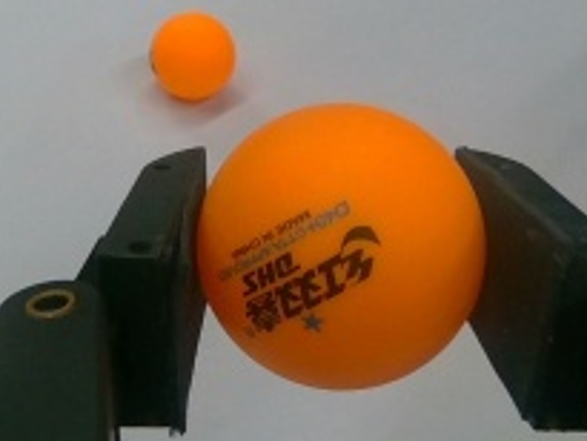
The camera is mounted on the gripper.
**Question:** Tell me the distance from the camera to the spot at <482, 196>.
**Answer:** 0.096 m.

**Question:** Tell me the distance from the camera to the spot at <333, 78>.
**Answer:** 0.321 m.

**Question:** Tell me the distance from the camera to the spot at <130, 244>.
**Answer:** 0.077 m.

**Question:** Tell me the distance from the camera to the spot at <196, 210>.
**Answer:** 0.096 m.

